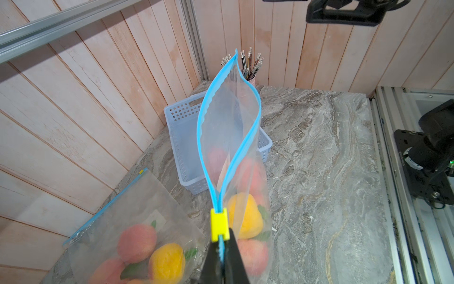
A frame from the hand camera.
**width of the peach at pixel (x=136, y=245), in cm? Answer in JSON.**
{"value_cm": 7.8}

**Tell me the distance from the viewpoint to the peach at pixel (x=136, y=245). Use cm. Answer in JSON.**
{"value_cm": 33.7}

